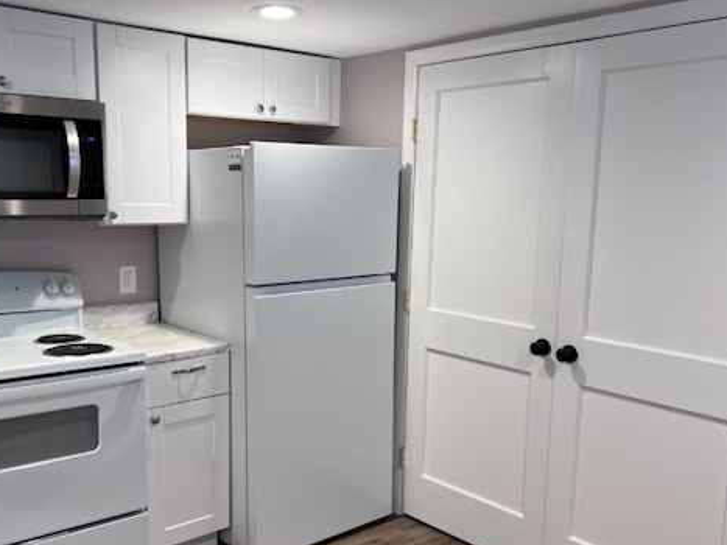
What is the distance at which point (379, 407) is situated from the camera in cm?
320

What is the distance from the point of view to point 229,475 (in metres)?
2.94

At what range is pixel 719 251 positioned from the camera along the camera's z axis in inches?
90.8

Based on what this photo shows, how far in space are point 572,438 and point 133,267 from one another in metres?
1.92

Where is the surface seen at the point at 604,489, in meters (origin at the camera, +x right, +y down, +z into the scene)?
(0.85, 0.77, 2.63)

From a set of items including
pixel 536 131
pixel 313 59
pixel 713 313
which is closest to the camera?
pixel 713 313

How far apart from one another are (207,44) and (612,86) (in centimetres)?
155

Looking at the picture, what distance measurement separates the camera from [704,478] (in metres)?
2.37

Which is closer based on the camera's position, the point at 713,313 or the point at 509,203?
the point at 713,313

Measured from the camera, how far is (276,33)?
9.59 ft

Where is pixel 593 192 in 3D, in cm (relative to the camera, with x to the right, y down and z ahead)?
(78, -27, 259)

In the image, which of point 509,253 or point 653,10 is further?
point 509,253

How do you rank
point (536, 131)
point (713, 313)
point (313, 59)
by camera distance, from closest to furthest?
point (713, 313) → point (536, 131) → point (313, 59)

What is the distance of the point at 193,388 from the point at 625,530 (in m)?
1.63

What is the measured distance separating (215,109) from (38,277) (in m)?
0.98

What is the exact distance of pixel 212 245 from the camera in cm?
291

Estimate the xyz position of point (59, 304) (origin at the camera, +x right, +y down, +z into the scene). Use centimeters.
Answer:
(-120, 13, 287)

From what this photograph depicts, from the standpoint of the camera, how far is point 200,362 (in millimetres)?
2802

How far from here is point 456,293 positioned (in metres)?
3.06

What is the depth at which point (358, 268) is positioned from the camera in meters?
3.05

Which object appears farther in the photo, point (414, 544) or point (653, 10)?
point (414, 544)

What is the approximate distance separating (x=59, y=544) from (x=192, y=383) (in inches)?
28.4

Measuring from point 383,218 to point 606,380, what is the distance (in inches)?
43.1
